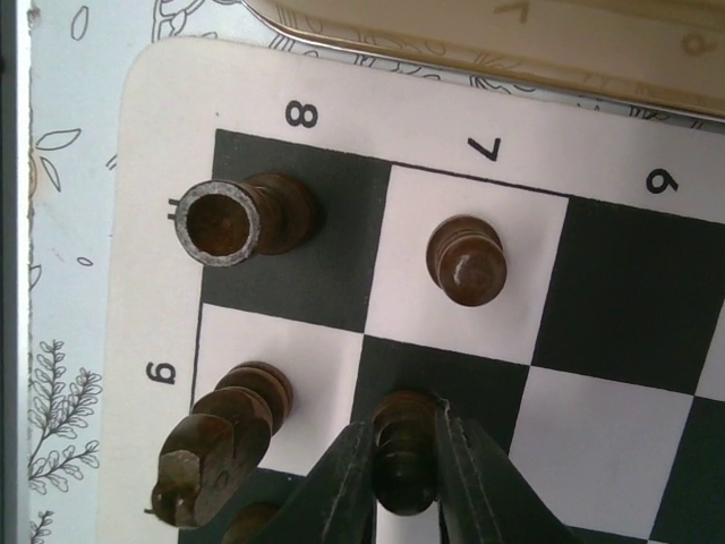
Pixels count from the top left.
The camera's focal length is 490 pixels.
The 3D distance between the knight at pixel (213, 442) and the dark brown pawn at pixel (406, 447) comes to 3 cm.
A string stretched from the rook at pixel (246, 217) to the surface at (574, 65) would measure 7 cm.
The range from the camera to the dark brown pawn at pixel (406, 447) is 9 cm.
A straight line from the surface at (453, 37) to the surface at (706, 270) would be 7 cm long.
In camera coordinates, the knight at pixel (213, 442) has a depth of 8 cm.
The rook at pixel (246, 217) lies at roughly 8 cm from the camera.
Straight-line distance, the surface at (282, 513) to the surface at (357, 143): 7 cm.
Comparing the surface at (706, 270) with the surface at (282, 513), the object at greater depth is the surface at (706, 270).
